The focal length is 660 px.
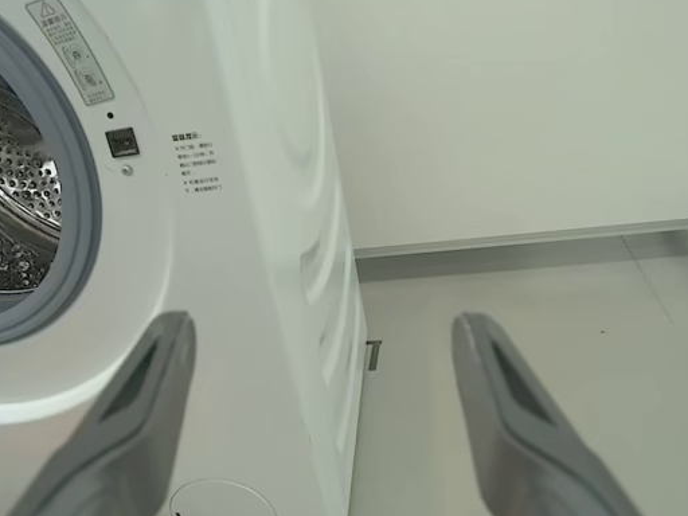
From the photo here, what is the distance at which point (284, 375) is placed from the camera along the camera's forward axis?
0.54m

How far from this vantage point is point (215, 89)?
45.4 centimetres

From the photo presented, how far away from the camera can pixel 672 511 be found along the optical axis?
65.4 centimetres

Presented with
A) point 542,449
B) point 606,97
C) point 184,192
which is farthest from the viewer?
point 606,97

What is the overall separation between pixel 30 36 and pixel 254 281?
0.23m

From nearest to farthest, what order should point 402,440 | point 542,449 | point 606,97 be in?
point 542,449 < point 402,440 < point 606,97

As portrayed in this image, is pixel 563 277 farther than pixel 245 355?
Yes

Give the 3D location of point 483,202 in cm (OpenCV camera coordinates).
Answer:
(21.9, -8.7, 109.4)

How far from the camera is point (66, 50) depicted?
1.516 ft

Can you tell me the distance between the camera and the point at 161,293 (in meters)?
0.52

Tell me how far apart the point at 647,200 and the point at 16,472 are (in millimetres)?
957

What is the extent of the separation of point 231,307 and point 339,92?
1.959 feet

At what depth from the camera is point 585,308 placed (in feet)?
3.39

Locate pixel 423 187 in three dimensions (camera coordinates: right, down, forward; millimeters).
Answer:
(124, -111, 1090)

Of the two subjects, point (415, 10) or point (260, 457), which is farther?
point (415, 10)

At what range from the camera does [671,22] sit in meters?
0.95

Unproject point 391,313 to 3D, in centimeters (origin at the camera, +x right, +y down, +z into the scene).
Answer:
(7.6, 9.5, 110.6)

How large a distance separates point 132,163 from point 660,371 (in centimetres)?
70.6

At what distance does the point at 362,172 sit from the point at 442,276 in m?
0.25

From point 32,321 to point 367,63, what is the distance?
0.65m

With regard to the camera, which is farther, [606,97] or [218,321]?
[606,97]

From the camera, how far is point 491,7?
965 mm

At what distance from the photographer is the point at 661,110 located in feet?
3.29
